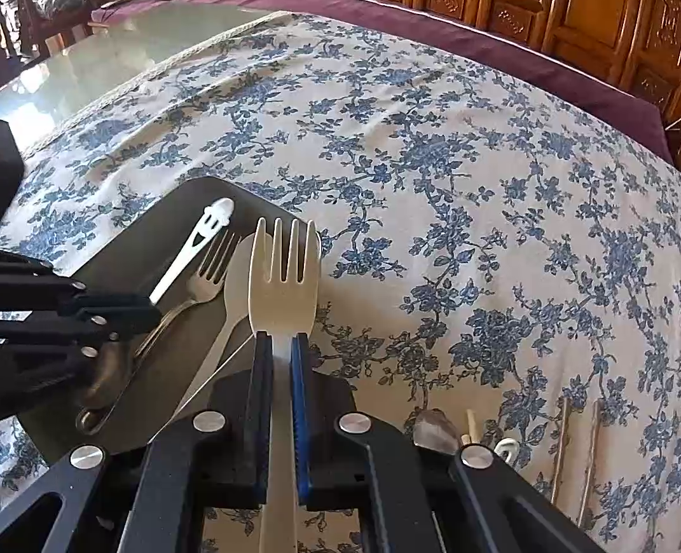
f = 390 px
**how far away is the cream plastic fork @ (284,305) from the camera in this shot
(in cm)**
~14.5cm.

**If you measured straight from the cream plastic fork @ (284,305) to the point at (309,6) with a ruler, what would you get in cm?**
~119.2cm.

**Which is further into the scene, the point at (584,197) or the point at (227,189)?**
The point at (584,197).

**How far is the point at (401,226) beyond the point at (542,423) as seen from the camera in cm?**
~9.2cm.

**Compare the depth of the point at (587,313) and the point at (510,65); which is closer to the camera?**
The point at (587,313).

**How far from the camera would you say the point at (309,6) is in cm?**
~99.5cm.

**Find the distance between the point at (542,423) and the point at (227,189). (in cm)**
~27.5cm.

